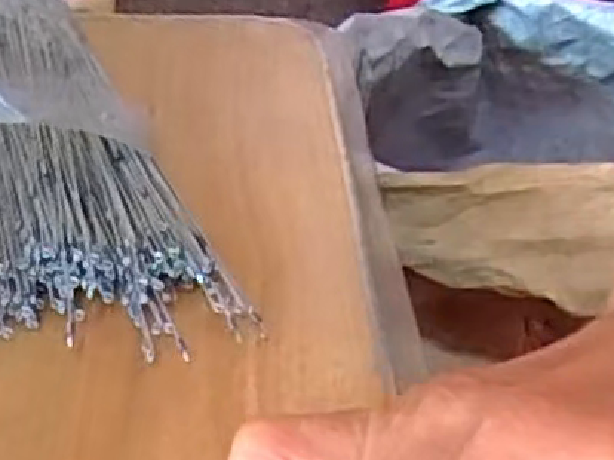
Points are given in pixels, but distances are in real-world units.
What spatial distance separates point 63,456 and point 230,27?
24.9 centimetres

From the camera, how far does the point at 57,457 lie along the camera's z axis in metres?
0.297

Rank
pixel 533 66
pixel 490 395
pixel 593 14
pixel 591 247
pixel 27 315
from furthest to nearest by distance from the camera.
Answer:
pixel 533 66, pixel 593 14, pixel 591 247, pixel 27 315, pixel 490 395

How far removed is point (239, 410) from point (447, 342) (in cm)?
31.4

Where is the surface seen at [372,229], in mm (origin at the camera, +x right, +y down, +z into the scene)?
(25, -1, 388)

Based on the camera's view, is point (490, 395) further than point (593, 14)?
No

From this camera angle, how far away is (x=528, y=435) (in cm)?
16.5

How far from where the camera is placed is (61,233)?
345mm

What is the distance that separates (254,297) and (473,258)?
17.2 cm

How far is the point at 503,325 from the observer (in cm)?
59.7

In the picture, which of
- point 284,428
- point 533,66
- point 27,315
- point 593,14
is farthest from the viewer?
point 533,66

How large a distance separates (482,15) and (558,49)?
6.2 centimetres

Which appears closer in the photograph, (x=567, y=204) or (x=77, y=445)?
(x=77, y=445)

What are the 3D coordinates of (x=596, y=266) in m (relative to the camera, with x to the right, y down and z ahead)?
(0.135, 0.016, 0.483)

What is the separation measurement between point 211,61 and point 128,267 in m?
0.155

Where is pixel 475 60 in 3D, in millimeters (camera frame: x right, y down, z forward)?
(130, -133, 776)

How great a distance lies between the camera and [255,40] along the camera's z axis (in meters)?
0.467

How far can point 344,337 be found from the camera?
34.9 cm

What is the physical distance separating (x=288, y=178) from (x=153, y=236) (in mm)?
76

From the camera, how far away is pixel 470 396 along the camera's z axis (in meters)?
0.186

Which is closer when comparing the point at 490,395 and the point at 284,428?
the point at 490,395

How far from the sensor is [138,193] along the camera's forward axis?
14.36 inches

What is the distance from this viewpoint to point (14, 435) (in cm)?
30.0
